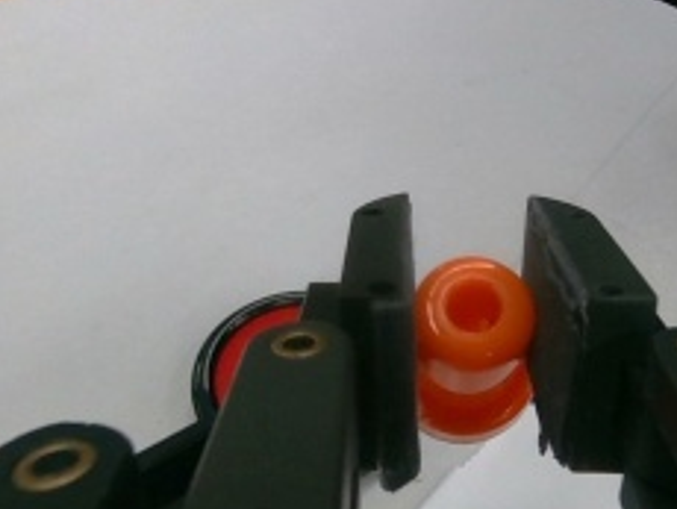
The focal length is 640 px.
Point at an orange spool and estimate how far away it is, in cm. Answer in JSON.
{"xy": [472, 298], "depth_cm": 10.4}
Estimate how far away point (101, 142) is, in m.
0.267
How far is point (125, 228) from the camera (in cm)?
24.0
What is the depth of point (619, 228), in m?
0.287
